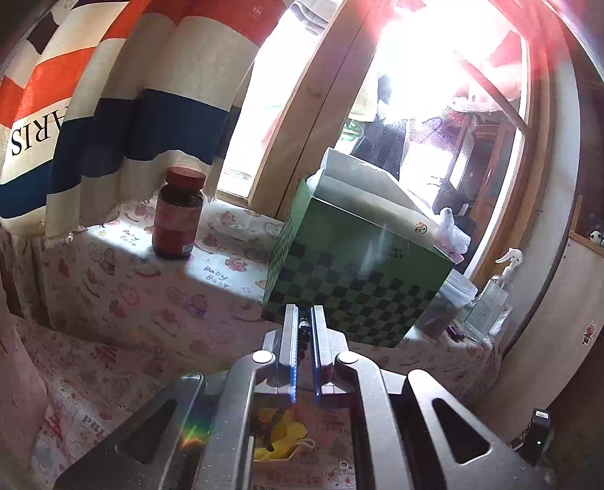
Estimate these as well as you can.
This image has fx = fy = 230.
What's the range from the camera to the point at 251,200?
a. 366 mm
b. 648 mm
a
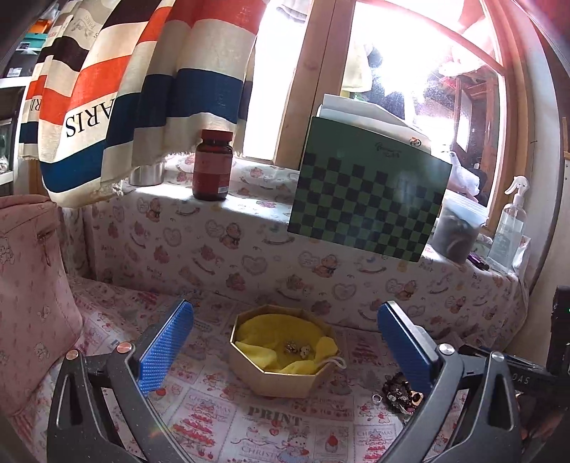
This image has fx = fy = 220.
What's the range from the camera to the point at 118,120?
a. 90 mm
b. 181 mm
b
